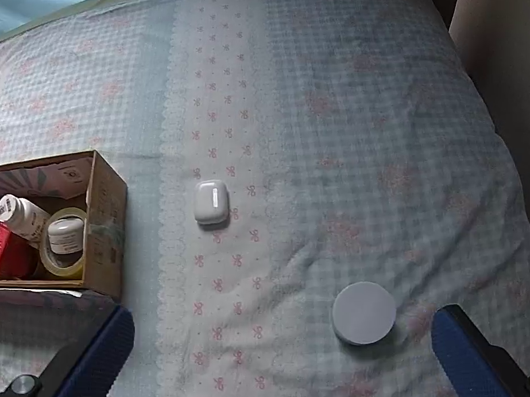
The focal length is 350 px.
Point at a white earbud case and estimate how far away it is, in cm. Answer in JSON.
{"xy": [212, 202], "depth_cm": 44.1}
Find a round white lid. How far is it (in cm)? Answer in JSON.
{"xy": [363, 312], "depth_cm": 35.8}
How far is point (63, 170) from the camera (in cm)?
40.5
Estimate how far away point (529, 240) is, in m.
0.415
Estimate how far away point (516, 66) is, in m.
0.562
